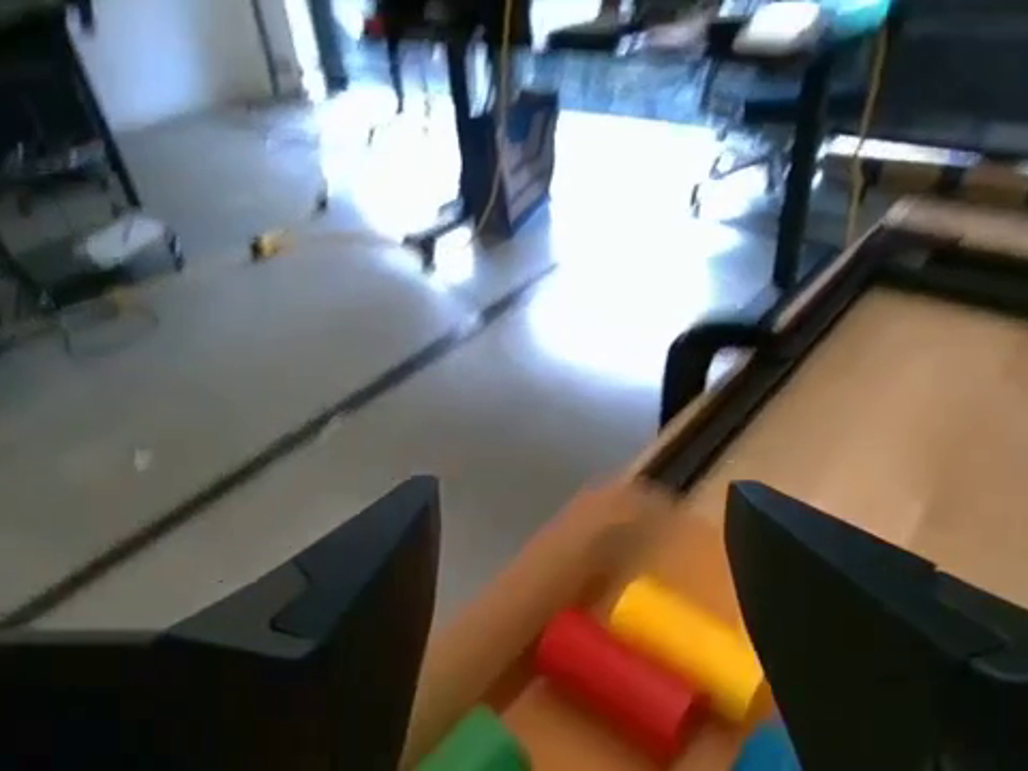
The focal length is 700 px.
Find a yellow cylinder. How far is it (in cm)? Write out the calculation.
Position in the image: (688, 639)
Edge pixels: (624, 589), (757, 690)
Apparent size = sqrt((757 - 624)^2 + (690 - 589)^2) = 167 px
Physical size: about 6.0 cm
Depth = focal length * physical size / apparent size = 700 * 6.0 / 167 = 25.1 cm
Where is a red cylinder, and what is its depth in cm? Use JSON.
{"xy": [615, 673], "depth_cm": 25.4}
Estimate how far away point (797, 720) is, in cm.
8.4
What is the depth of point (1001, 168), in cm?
260.3
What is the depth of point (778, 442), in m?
0.393
